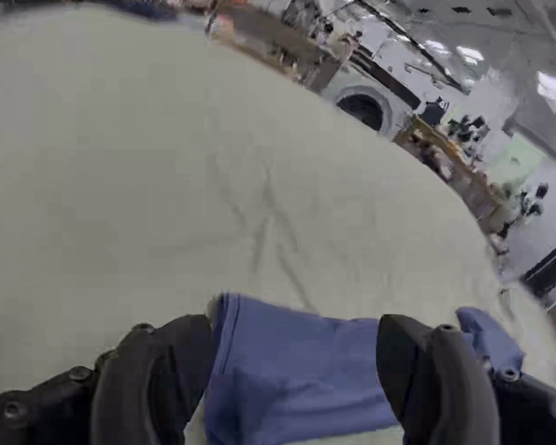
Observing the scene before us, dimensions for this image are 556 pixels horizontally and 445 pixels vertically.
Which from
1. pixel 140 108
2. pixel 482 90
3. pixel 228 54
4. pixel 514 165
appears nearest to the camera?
pixel 140 108

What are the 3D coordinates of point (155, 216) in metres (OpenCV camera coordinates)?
(-0.112, -0.004, 0.216)

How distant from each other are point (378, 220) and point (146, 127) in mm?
409

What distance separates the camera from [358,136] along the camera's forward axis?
0.777 m

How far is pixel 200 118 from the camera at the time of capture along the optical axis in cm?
34.9

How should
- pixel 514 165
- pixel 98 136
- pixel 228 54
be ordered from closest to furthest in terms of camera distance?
pixel 98 136 < pixel 228 54 < pixel 514 165

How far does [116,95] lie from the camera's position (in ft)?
0.909

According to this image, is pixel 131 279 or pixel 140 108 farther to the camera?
pixel 140 108

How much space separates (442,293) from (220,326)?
17.30 inches

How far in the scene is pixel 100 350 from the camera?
130mm

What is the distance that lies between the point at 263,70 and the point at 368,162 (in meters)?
0.468

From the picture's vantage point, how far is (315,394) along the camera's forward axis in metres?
0.184

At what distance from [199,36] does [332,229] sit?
0.772 metres

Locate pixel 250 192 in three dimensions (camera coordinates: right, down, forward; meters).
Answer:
(-0.034, -0.036, 0.307)

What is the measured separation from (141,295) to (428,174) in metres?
1.269

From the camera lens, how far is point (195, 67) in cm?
47.0

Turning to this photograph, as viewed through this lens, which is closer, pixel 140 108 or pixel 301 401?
pixel 301 401

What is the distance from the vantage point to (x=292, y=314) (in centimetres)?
22.3

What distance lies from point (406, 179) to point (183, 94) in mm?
712

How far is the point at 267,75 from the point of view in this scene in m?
0.723

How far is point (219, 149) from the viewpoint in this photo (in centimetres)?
32.9

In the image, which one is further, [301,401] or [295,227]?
[295,227]

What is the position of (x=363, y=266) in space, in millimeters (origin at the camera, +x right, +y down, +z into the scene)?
(118, 62, 338)
